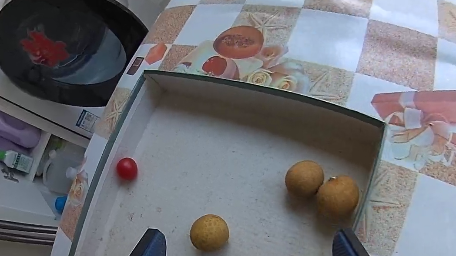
<question>If the tan round fruit seen at <210, 230> is nudged a bit to the right in the camera view, does the horizontal gap between it and the brown round fruit seen at <338, 197> shrink?
A) no
B) yes</question>
<answer>B</answer>
<question>If the camera were pointing due south, would the brown round fruit seen at <338, 197> be west or east of the tan round fruit seen at <210, 230>?
A) west
B) east</question>
<answer>A</answer>
